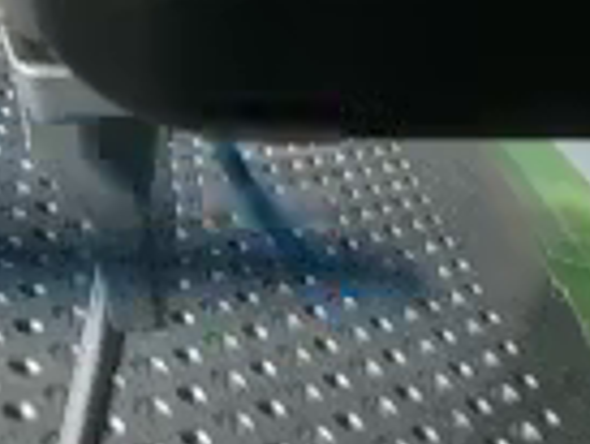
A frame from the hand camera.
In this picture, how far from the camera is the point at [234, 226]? 434 millimeters
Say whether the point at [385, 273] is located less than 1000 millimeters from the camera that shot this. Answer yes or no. yes
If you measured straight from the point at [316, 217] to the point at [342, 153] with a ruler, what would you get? 83 millimeters
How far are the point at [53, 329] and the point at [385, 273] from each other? 133 millimeters
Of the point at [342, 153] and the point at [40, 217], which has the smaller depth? the point at [40, 217]
